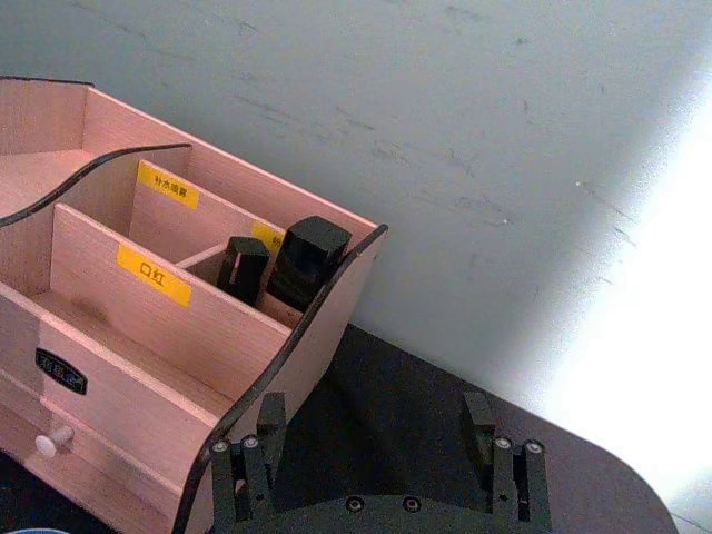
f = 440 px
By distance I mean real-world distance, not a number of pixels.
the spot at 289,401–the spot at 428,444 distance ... 13cm
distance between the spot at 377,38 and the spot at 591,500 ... 41cm
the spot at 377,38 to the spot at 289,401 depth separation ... 9cm
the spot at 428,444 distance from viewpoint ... 33cm
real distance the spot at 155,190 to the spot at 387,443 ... 24cm
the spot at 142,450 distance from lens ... 20cm
